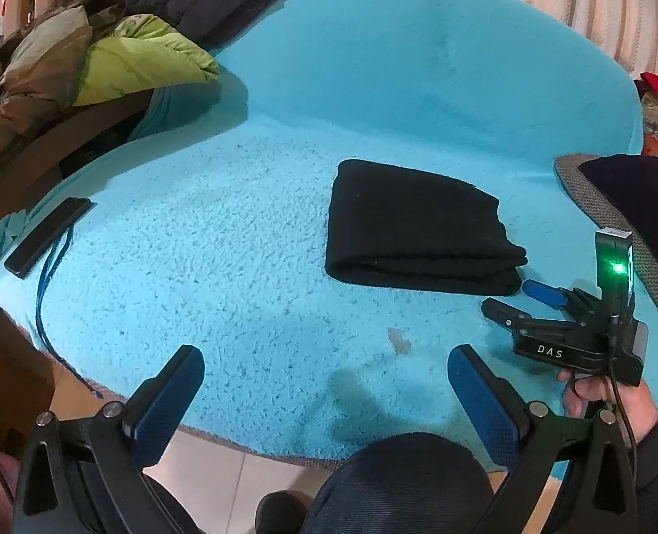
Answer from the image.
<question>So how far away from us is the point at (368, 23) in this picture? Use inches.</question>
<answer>Roughly 18.6 in.</answer>
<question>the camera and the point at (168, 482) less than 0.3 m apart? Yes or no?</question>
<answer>no</answer>
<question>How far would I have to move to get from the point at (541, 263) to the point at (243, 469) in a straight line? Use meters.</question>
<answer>Around 0.642 m.</answer>
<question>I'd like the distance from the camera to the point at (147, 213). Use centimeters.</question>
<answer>The camera is 31.1 cm from the point at (147, 213).</answer>
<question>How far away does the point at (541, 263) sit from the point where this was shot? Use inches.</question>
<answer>Looks like 12.7 in.</answer>
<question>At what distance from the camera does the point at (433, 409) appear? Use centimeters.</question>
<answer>Its depth is about 18.2 cm.</answer>
